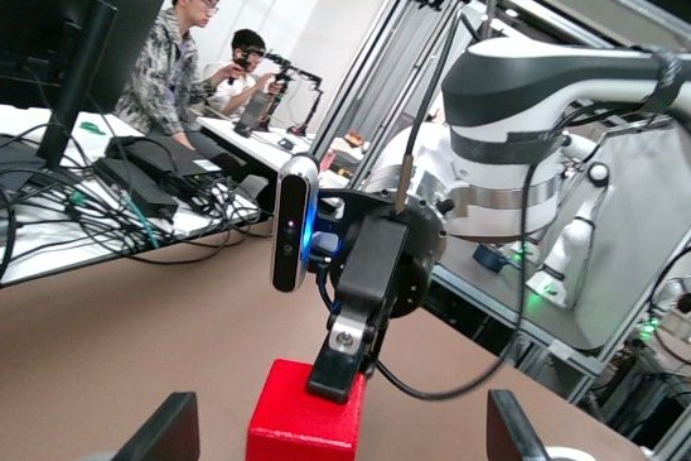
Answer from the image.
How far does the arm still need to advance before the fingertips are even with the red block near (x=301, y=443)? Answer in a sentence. Moving straight along its axis, the tool tip reaches the level of the red block near (x=301, y=443) after 110 mm.
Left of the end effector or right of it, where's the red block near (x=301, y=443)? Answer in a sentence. With the gripper as reference, the red block near (x=301, y=443) sits to the left.
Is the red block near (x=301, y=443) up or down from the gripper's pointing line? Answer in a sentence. For pointing at the red block near (x=301, y=443), the required vertical shift in the gripper's own frame is down.
